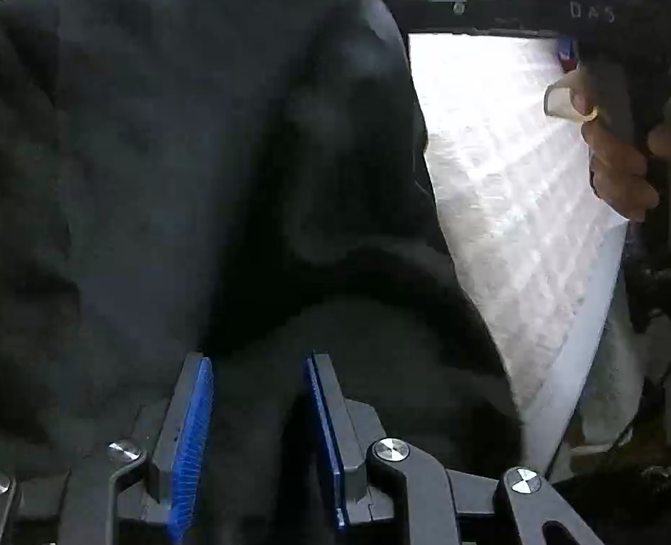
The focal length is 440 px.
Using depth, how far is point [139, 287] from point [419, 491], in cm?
10.4
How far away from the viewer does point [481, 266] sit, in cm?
29.9
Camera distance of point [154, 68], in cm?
13.6
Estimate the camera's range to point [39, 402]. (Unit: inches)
4.0
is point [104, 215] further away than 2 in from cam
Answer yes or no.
Yes
